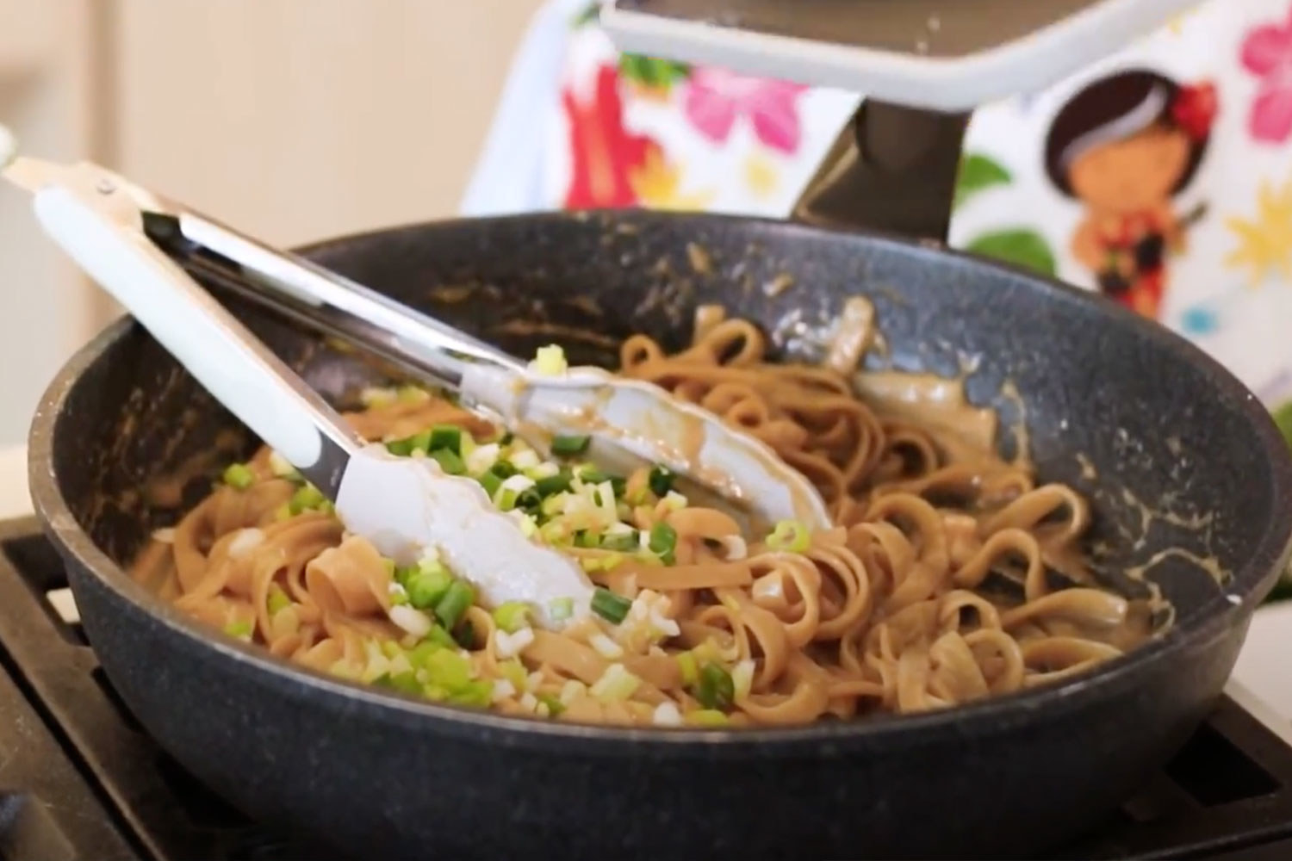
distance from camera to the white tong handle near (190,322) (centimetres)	62
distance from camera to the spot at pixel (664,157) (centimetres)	89
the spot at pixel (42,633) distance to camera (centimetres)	60
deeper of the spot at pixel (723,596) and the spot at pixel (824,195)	spot at pixel (824,195)
